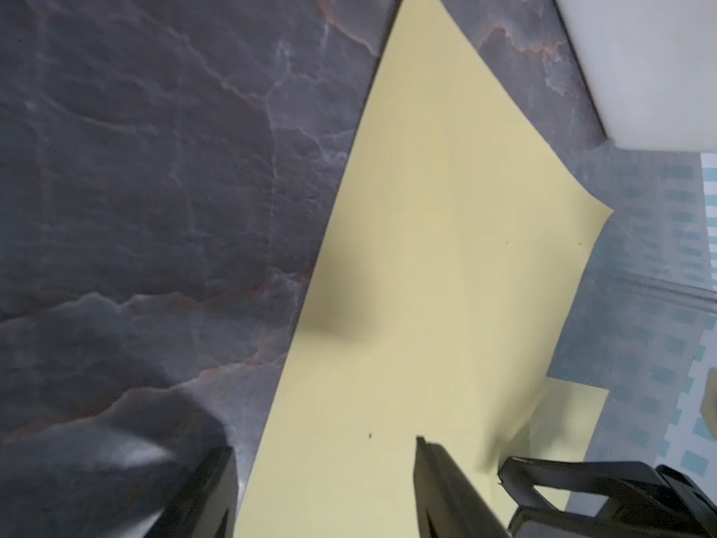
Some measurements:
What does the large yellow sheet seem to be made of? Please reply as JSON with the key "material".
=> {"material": "paper"}
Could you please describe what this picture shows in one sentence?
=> A close view from a gripper shows pale yellow sheets lying on a dark, veined, marble-look surface, with a white object at the top right and a blue-and-white patterned area at the right edge.
Work out how far the point located at (23, 179) is from the camera's viewpoint. Round it. Spell it out.
=> five centimetres
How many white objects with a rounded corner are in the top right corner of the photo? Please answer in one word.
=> One
